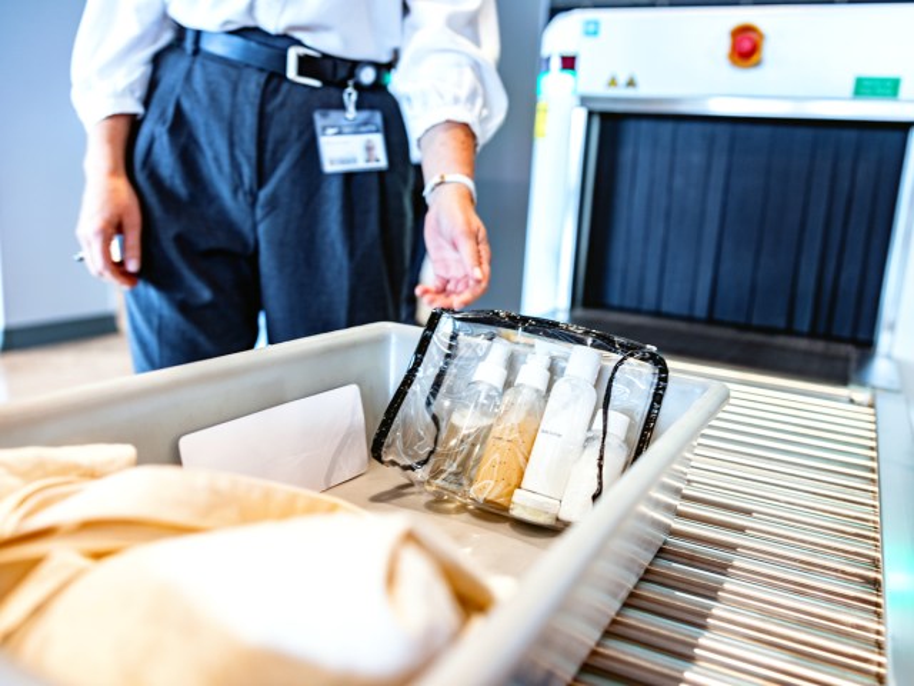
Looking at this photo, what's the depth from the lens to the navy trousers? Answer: It's 59.1 inches away.
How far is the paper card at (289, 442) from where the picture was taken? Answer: Looks like 42.0 inches.
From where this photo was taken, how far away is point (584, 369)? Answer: Close to 41.6 inches.
